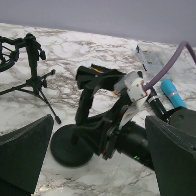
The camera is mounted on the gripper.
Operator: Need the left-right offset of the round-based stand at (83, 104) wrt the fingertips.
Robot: 0.032 m left
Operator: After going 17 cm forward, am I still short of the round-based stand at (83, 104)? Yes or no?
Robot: no
